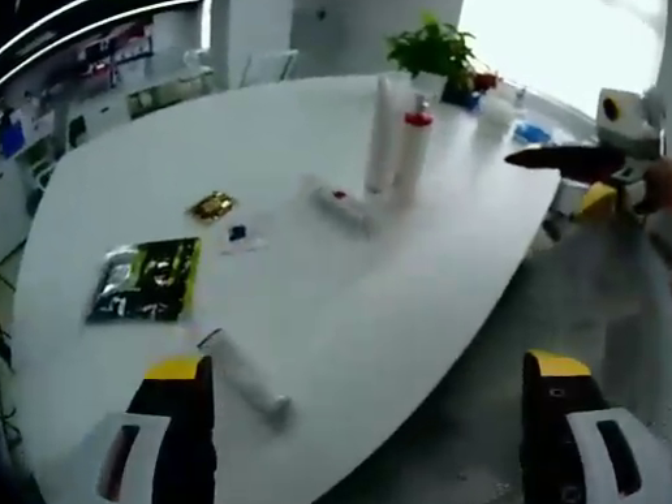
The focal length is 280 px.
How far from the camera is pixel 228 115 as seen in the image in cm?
68.9

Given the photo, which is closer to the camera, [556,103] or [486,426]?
[486,426]

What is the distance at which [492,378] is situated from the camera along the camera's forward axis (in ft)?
0.73

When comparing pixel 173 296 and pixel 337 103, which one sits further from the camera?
pixel 337 103

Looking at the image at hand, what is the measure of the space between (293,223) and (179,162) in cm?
32.8

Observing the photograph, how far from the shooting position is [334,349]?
232mm

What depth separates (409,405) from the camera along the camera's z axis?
195 millimetres

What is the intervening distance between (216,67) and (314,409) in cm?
310.0

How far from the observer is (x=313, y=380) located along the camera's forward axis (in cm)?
21.0

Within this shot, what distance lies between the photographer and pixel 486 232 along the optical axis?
35.9 cm

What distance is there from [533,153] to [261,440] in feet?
1.28

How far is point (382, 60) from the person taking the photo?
7.686 ft

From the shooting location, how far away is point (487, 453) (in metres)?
0.16

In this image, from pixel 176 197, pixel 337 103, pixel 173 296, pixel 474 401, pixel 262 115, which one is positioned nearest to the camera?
pixel 474 401

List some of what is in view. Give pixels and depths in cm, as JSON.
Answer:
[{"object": "tall white tube", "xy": [383, 136], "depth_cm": 30.0}, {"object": "gold sachet", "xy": [212, 203], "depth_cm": 37.5}, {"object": "potted plant", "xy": [436, 48], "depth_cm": 76.7}, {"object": "white table", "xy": [345, 311], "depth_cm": 26.1}, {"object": "small sachet", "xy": [237, 236], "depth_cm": 32.7}, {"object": "red collar", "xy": [418, 120], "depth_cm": 31.5}]

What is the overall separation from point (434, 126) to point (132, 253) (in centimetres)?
77.0

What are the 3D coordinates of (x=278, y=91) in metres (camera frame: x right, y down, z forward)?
(-0.234, -0.607, 0.911)

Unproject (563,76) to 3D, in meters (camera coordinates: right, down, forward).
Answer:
(1.706, -1.339, 1.217)
